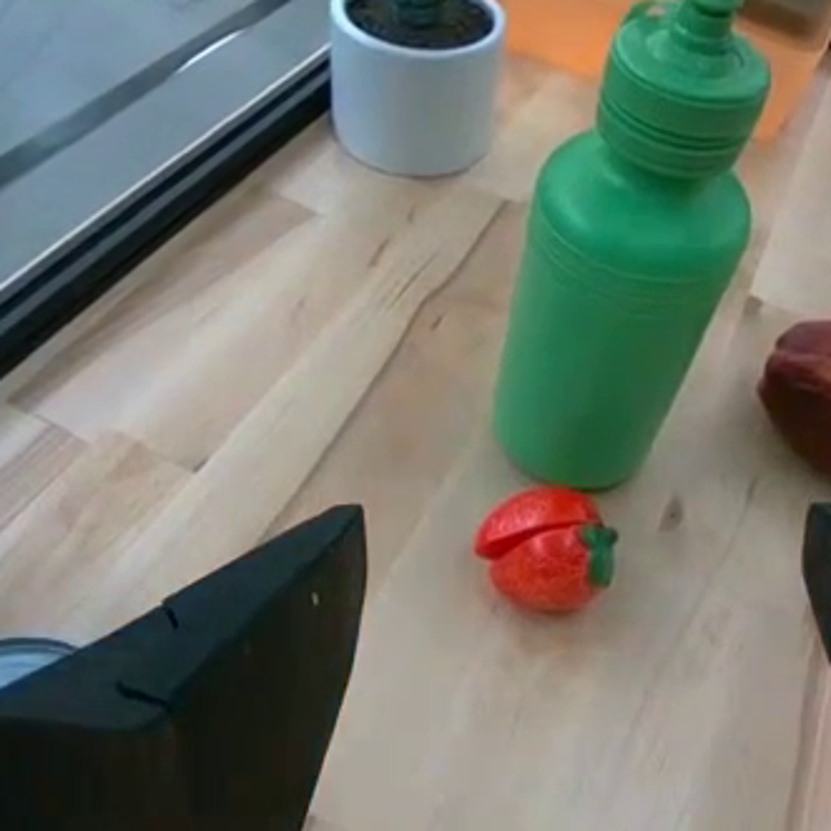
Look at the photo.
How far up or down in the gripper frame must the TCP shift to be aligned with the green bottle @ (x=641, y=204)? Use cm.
up 2.5
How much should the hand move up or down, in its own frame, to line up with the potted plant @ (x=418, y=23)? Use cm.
up 9.2
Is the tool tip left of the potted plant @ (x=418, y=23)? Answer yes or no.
no
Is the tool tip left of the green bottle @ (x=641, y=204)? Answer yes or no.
yes
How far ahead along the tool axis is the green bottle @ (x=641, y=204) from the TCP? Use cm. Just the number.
15.0
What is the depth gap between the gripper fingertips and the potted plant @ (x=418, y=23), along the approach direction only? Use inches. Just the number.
14.8
